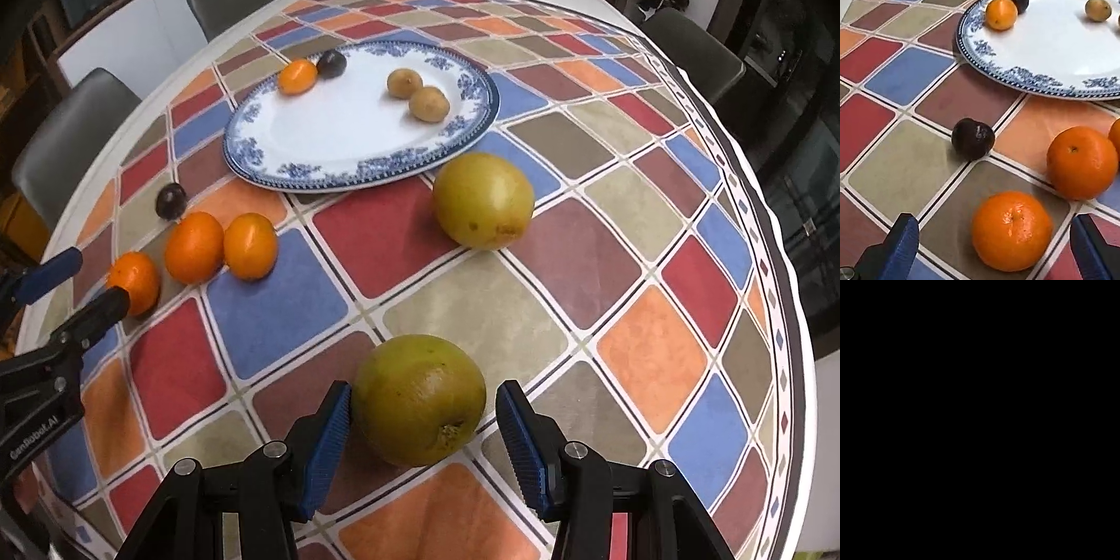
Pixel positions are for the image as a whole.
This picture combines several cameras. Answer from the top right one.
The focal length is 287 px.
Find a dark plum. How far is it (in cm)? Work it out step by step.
Pixel: (973, 138)
Edges: (951, 134), (992, 148)
Span in the image = sqrt((992 - 951)^2 + (148 - 134)^2) = 43 px
Real span ≈ 2.7 cm
Depth = focal length * real span / span in the image = 287 * 2.7 / 43 = 18.0 cm
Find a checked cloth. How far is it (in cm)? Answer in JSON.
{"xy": [914, 71], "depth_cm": 25.2}
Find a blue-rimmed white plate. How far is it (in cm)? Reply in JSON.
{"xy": [1072, 81], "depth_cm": 20.7}
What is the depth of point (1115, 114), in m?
0.196
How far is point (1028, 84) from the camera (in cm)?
20.5
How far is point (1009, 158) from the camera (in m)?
0.185
